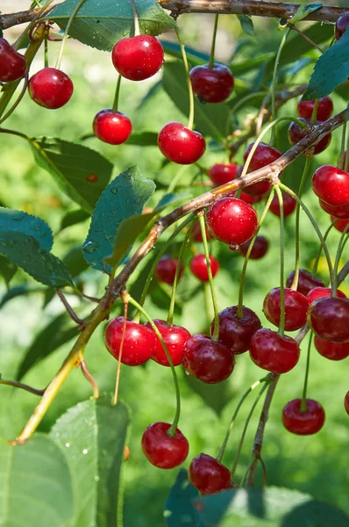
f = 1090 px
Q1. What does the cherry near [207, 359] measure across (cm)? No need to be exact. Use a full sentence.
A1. The width of the cherry near [207, 359] is 2 centimeters.

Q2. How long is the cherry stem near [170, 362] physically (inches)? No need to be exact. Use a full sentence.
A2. The longest visible dimension of the cherry stem near [170, 362] is 2 inches.

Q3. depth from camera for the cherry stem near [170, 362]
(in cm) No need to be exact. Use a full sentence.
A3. The cherry stem near [170, 362] appears at a camera distance of 41 centimeters.

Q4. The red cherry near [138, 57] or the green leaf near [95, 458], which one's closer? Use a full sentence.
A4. When the green leaf near [95, 458] and the red cherry near [138, 57] are compared by distance to the camera, the closer is the green leaf.

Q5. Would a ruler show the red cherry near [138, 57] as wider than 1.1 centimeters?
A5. Yes.

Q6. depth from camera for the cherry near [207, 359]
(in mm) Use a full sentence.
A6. The estimated depth of the cherry near [207, 359] from the camera is 424 millimeters.

